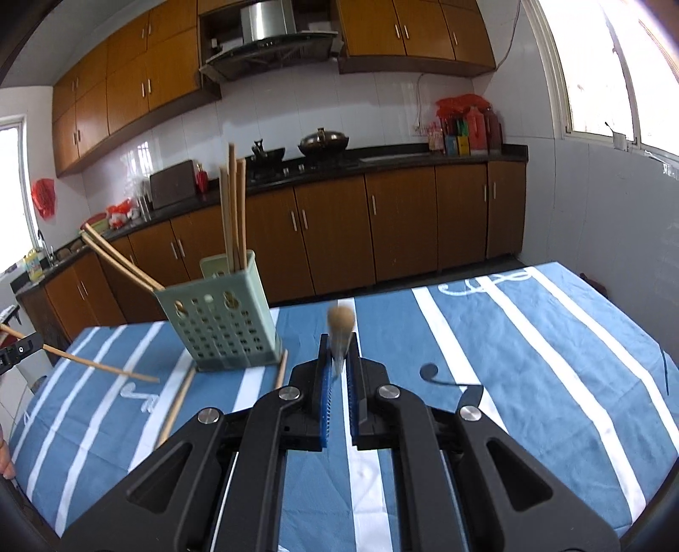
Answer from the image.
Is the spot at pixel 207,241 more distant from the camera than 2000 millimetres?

no

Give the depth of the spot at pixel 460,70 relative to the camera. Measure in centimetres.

132.7 centimetres

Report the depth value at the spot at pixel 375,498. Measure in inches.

6.1 inches

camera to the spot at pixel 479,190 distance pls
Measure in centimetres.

135.2 centimetres

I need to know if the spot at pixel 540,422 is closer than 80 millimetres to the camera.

no

